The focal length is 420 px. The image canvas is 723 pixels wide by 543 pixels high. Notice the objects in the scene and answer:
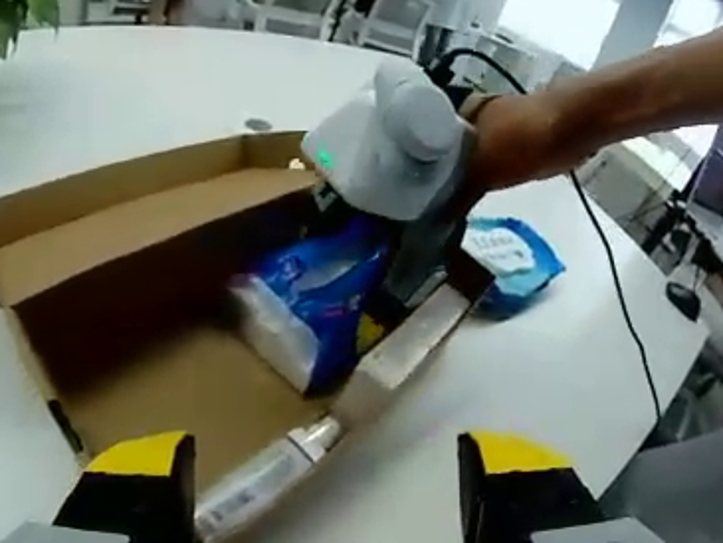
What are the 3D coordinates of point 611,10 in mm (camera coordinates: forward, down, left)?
(3688, -3090, -3124)

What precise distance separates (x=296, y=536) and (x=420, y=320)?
0.165 meters

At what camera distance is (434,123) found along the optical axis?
0.582 feet

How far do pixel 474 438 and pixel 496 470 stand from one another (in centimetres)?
1.7

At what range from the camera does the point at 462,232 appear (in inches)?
10.61

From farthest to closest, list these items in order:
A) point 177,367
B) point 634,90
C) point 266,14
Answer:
point 266,14
point 177,367
point 634,90

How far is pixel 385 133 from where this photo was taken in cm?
18.5

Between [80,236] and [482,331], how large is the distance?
36.2 cm

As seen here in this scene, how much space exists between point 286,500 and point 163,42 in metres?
0.897

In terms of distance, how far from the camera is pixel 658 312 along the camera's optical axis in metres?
0.573

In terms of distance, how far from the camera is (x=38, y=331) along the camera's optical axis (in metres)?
0.178

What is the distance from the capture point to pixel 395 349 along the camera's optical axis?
0.848ft

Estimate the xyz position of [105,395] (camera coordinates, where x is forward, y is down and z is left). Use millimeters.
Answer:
(227, 83, 164)

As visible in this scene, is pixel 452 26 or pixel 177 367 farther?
pixel 452 26

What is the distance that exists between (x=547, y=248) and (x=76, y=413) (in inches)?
20.31

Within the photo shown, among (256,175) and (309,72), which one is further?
(309,72)

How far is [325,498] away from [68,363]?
7.25 inches

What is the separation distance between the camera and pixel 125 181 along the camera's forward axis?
331mm

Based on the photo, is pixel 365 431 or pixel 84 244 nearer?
pixel 84 244

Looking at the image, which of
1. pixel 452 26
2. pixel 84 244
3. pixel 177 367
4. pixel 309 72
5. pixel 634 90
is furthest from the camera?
pixel 452 26

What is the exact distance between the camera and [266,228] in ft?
0.994

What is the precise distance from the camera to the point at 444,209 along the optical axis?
0.786 feet

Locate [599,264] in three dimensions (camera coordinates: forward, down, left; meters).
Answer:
(0.607, -0.008, -0.390)
